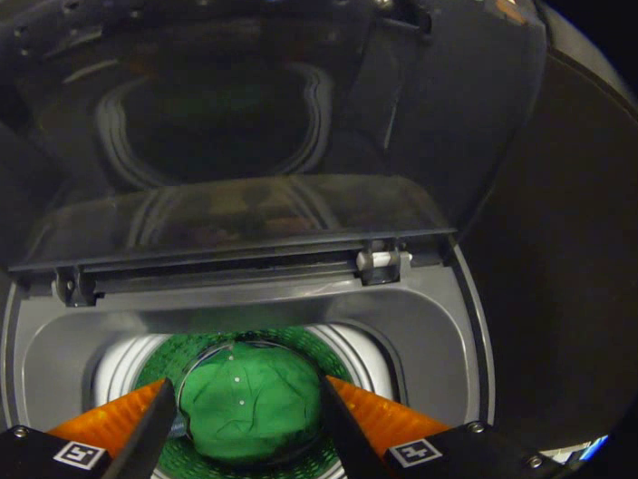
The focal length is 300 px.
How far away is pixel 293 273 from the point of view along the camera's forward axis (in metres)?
0.215

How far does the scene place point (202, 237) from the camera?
18.1 centimetres

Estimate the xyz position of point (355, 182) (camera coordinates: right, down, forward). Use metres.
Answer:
(0.023, -0.039, 0.176)

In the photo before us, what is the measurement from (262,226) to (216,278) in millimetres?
57

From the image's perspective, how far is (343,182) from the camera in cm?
17.4

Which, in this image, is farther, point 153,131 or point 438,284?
point 438,284

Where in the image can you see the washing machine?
(246, 352)

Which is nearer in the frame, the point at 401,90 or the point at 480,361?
the point at 401,90

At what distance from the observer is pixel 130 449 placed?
0.061 metres

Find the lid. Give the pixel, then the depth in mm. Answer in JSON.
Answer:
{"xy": [227, 107], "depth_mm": 119}

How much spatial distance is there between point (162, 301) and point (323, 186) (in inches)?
5.49

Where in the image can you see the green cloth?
(254, 409)

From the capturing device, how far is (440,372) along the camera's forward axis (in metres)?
0.212

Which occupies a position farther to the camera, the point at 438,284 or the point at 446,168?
the point at 438,284

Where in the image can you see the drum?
(137,359)

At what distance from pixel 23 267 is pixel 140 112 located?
0.597 feet

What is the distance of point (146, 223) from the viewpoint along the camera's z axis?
0.159 meters

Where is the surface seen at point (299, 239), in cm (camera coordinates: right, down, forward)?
(-1.3, 0.0, 20.4)

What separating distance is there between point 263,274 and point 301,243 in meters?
0.038

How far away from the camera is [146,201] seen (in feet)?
0.483

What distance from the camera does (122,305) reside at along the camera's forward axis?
173 mm
